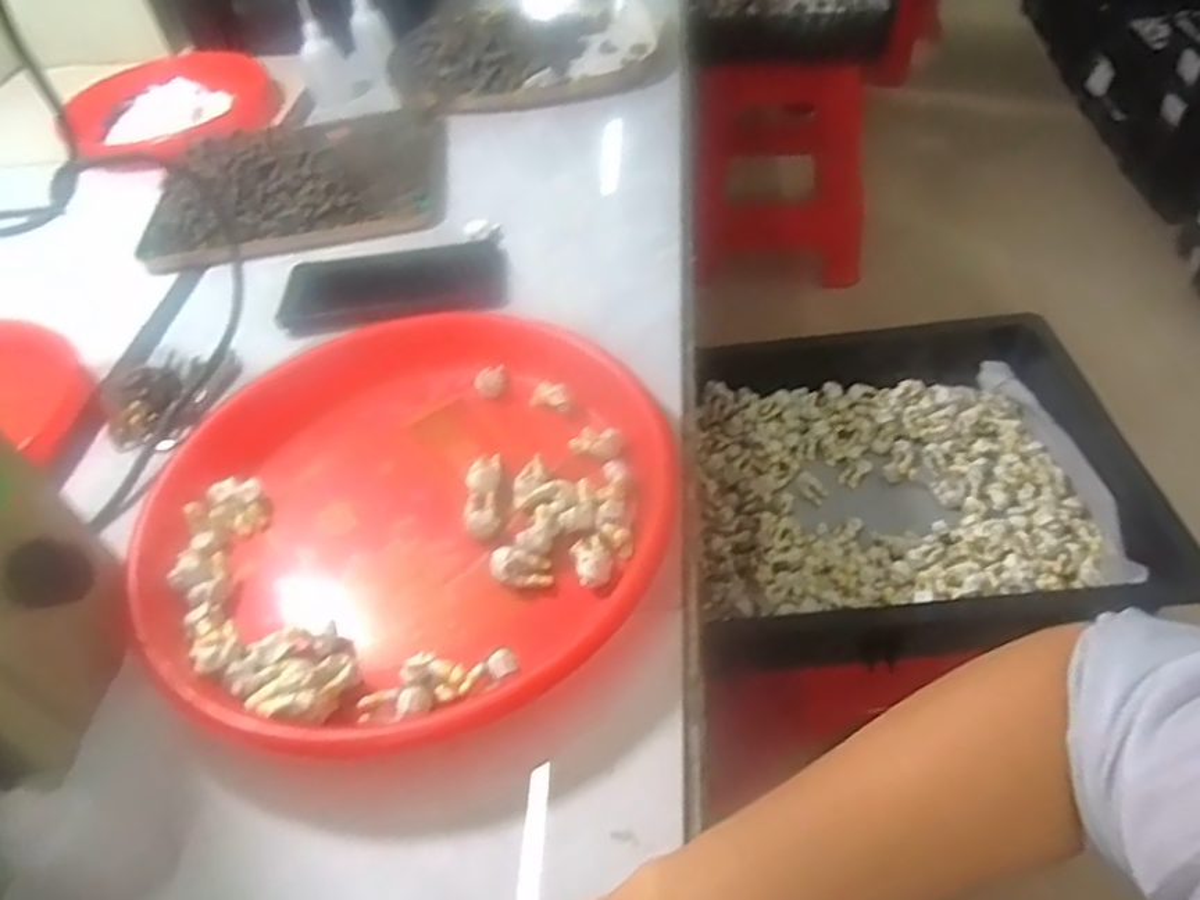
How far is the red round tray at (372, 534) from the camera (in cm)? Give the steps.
Endpoints: (131, 538), (668, 538)
Real span ≈ 31.1 cm
Apparent span = 668 − 131 = 537 px
Focal length ≈ 800 px
Distance from the camera = focal length × real span / apparent span = 800 × 31.1 / 537 = 46.3 cm
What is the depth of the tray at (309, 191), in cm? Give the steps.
Endpoints: (151, 214), (446, 163)
Real span ≈ 27.4 cm
Apparent span = √((446 − 151)² + (214 − 163)²) = 299 px
Distance from the camera = focal length × real span / apparent span = 800 × 27.4 / 299 = 73.3 cm
